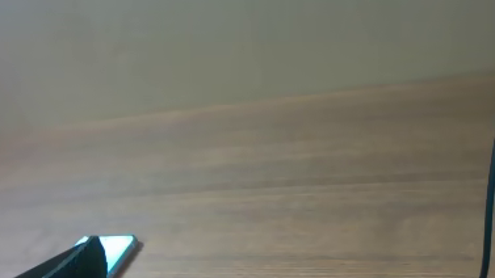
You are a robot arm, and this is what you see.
What's the camera depth reading for the phone at [122, 245]?
The distance between the lens and the phone at [122, 245] is 39.4 centimeters.
How far across, left or right, is the phone at [122, 245] from the jaws?
The sideways correction needed to align the end effector with the phone at [122, 245] is 17.8 centimeters left.
